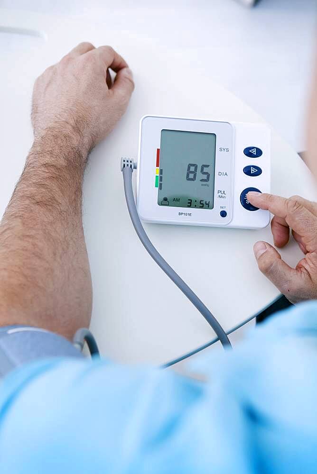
The white blood pressure monitor at <202, 171>: how wide?
=> about 14.1 cm
how long is the color indicator bar
=> about 4.1 cm
What would you say the width of the digital display at <187, 169> is?
=> about 5.8 cm
Quick check: width of the color indicator bar?
=> about 0.5 cm
In this picture, how far from the camera is the white blood pressure monitor at <202, 171>?
=> about 77.2 cm
